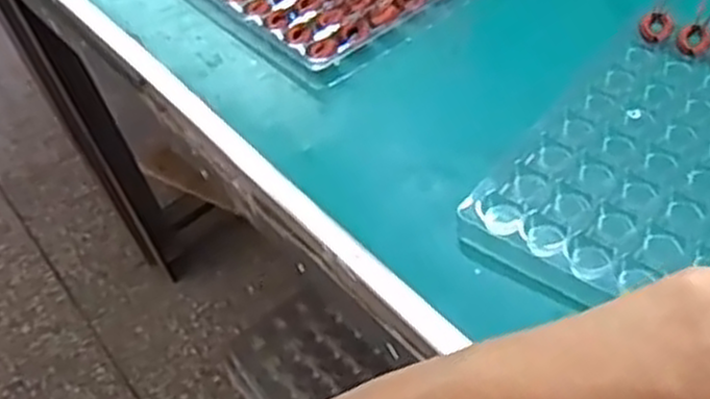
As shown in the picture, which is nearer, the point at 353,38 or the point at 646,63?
the point at 646,63

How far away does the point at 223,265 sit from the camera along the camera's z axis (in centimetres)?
151.3

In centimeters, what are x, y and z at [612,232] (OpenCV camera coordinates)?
(17.1, 2.2, 52.9)

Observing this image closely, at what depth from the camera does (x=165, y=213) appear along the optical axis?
147.7cm

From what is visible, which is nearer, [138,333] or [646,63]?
[646,63]

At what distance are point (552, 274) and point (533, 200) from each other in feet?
0.20

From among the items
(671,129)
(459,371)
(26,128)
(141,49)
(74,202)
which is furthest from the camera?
(26,128)

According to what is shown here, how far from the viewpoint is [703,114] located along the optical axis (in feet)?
1.93

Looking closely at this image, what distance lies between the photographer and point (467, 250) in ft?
1.82

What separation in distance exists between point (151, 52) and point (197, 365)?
0.76 meters

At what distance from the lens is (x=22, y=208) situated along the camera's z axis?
1709 mm

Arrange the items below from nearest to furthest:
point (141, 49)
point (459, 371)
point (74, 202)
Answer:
1. point (459, 371)
2. point (141, 49)
3. point (74, 202)

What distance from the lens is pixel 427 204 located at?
23.40 inches

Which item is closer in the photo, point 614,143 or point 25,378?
point 614,143

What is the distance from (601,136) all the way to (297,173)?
0.23m

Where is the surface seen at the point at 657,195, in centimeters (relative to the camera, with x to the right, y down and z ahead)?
(20.9, -0.2, 54.6)

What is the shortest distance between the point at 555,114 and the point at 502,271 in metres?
0.15

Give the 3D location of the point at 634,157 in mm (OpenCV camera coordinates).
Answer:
(203, -30, 572)

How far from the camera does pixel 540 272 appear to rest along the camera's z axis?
0.52 m

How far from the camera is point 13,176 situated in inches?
69.90

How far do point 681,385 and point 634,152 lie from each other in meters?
0.32

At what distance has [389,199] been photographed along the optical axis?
605 mm

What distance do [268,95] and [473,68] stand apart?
17.6cm
